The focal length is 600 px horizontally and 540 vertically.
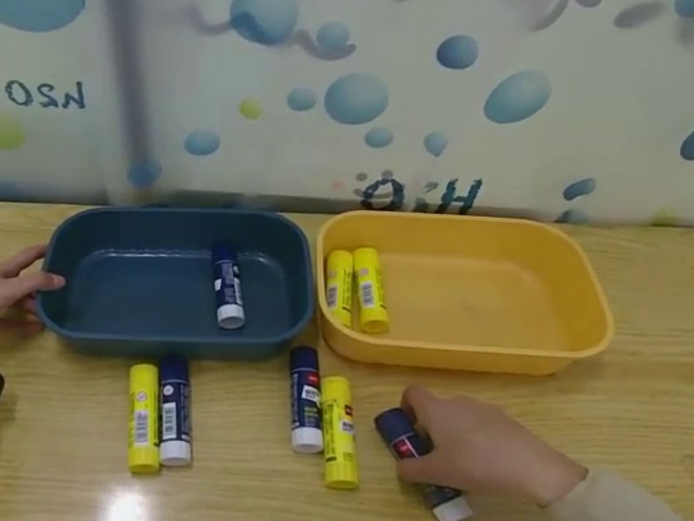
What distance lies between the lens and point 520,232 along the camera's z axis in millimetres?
650

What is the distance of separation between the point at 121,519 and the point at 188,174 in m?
0.384

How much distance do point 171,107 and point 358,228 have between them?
23.2 cm

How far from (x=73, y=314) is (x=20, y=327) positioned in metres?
0.054

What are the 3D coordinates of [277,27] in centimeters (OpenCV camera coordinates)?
(-5.9, -22.5, 52.1)

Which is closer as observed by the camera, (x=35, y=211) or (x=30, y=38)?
(x=30, y=38)

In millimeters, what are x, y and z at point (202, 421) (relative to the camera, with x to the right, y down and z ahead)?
(-122, 153, 507)

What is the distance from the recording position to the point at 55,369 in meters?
0.510

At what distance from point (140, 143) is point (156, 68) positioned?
0.098 meters

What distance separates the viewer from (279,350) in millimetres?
555

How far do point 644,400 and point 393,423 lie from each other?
23.1 centimetres

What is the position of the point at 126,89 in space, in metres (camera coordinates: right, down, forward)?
(-0.202, -0.179, 0.532)

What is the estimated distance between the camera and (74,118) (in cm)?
55.0

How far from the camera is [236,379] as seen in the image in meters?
0.537

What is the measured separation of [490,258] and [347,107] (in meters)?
0.217

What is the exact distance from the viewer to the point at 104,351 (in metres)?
0.534

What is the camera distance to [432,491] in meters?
0.494

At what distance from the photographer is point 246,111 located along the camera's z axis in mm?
593

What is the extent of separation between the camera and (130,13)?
0.469 m
